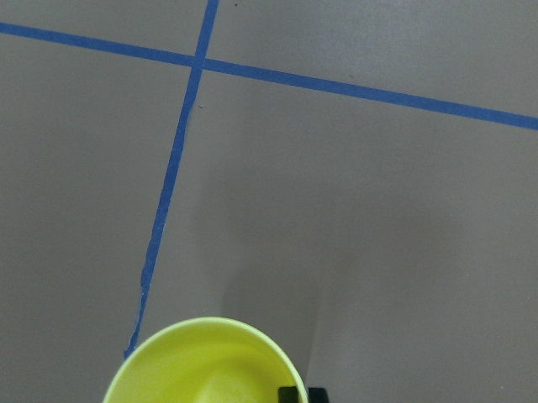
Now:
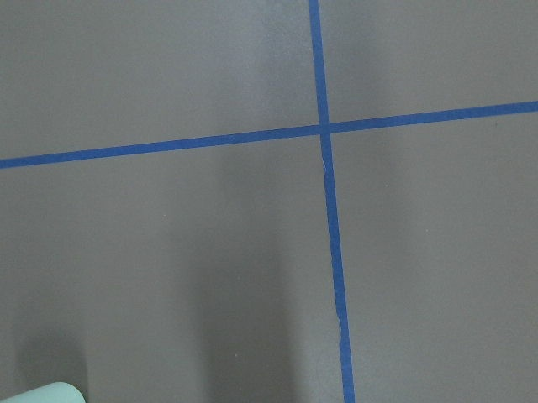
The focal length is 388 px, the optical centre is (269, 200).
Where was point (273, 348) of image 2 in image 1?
out of view
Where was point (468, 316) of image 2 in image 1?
out of view
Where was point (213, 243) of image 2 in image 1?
[505, 247]
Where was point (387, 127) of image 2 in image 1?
out of view
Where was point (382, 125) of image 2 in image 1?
out of view
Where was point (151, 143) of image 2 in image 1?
[455, 104]
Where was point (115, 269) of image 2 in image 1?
[372, 243]
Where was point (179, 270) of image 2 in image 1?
[453, 267]
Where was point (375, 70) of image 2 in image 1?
out of view
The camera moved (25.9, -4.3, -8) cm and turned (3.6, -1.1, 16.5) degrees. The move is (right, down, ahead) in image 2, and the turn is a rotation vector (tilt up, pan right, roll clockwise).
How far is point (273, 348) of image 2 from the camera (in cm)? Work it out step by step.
Same point in image 1: out of view, so can't triangulate
Depth ≈ 37.2 cm
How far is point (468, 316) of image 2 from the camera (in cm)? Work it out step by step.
Same point in image 1: out of view, so can't triangulate
Depth ≈ 35.5 cm
